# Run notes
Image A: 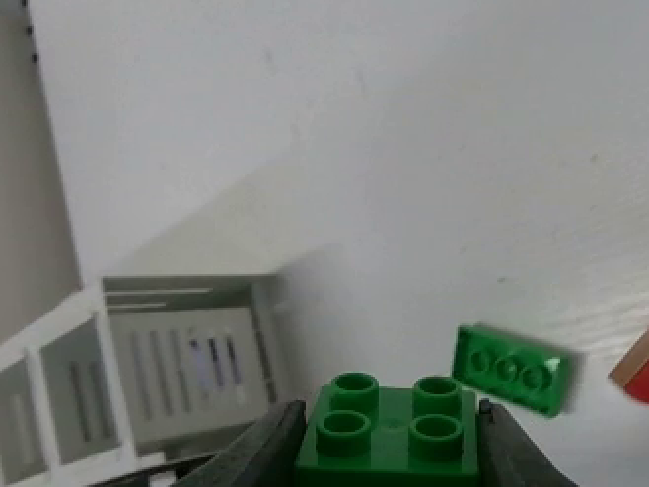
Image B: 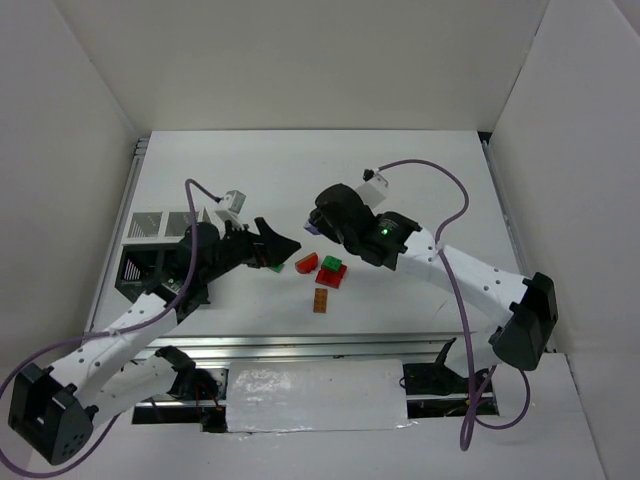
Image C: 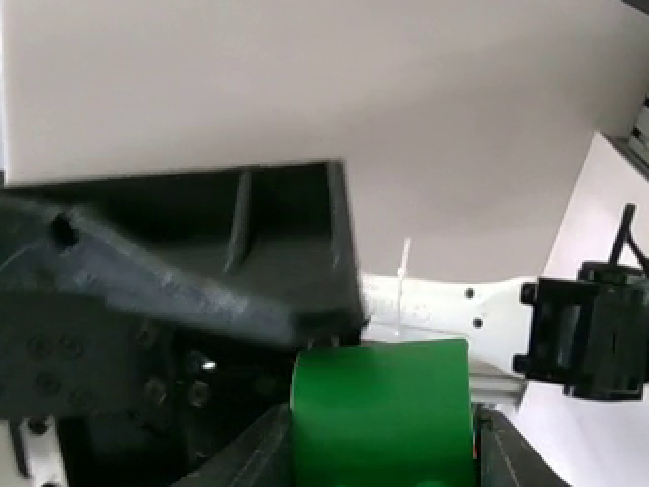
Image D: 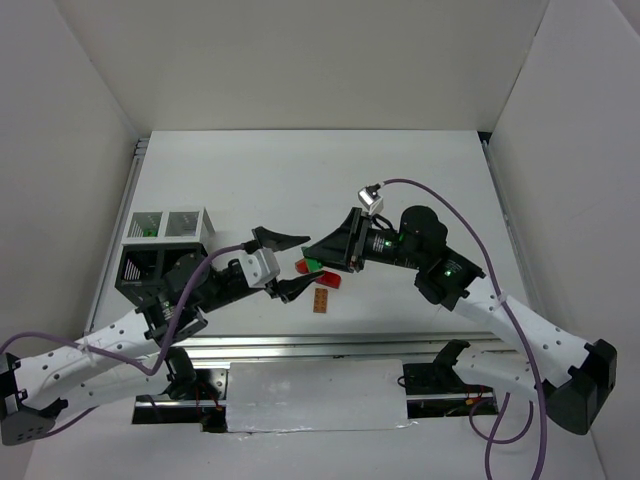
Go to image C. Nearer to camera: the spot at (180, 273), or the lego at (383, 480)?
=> the lego at (383, 480)
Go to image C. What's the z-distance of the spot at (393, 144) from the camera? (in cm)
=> around 74.9 centimeters
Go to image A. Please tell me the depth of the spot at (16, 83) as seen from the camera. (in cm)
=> around 82.1 centimeters
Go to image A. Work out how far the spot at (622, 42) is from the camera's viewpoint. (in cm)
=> around 35.2 centimeters
